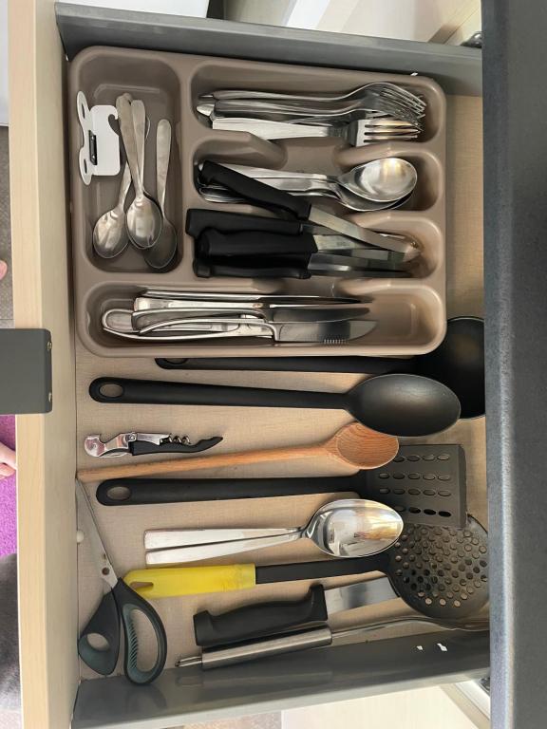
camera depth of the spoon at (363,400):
31.1 inches
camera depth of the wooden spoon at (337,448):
31.1 inches
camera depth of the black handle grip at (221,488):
30.2 inches
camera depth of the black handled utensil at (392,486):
31.6 inches
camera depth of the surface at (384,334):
31.6 inches
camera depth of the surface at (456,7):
29.0 inches
